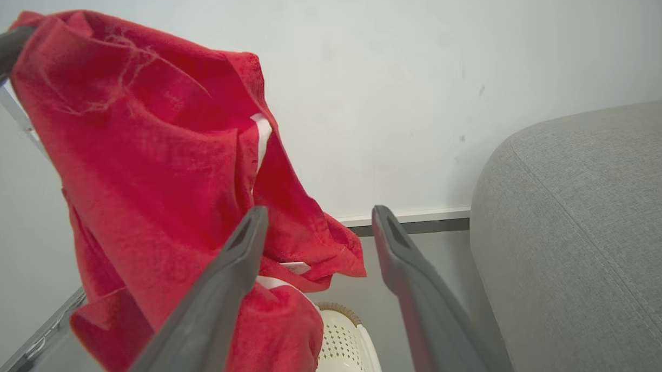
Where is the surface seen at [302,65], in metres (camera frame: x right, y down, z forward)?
(-0.055, -0.231, 0.527)

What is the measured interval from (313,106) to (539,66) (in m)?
0.404

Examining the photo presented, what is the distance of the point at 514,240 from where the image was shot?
31.4 cm

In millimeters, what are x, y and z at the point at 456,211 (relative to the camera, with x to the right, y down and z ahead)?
(293, 60, 617)

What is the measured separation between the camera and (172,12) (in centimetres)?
52.0

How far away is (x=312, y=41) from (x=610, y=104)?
1.761 feet

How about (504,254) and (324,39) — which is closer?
(504,254)

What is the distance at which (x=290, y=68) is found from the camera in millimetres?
536

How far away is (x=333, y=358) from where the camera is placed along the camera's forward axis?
43.0 centimetres

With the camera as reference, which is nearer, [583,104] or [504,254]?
[504,254]

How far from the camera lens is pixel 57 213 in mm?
706

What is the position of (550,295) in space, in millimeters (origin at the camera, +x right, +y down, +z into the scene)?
(207, 103, 237)

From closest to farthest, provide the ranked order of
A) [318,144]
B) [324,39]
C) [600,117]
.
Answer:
[600,117] → [324,39] → [318,144]

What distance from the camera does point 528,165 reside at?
0.326 m

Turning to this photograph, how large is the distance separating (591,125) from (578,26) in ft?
0.680

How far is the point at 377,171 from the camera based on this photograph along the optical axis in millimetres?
613

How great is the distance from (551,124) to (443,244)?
0.342 m

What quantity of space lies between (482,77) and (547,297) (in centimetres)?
38.4

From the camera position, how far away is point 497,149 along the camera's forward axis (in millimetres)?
411

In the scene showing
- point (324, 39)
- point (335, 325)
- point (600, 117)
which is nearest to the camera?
point (600, 117)

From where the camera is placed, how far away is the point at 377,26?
47.2cm

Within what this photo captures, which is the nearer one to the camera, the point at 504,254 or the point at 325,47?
the point at 504,254
